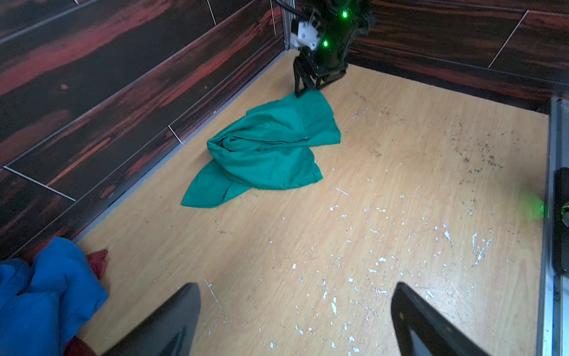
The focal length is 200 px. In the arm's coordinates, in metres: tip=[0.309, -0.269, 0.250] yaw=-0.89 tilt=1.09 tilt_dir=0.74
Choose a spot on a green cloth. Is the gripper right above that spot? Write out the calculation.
Green cloth: at (263, 157)
Spot straight below the gripper: (304, 319)
Offset right in the picture ~ -0.065 m
Offset up in the picture ~ 0.256 m
Picture right, in the arm's axes = (cos(yaw), sin(yaw)) = (cos(-0.89), sin(-0.89)) = (0.629, -0.777)
Picture up, in the arm's axes = (-sin(yaw), cos(yaw)) = (0.777, 0.629)
Move = offset right * picture right + offset up * picture up = -0.065 * (0.629, -0.777) + 0.256 * (0.777, 0.629) = (0.158, 0.212) m
Target = tip + move = (0.309, -0.269) + (0.158, 0.212) = (0.467, -0.057) m
Distance to move = sqrt(0.158**2 + 0.212**2) = 0.264 m
Lined up (within 0.02 m)? 0.264 >= 0.02, so no
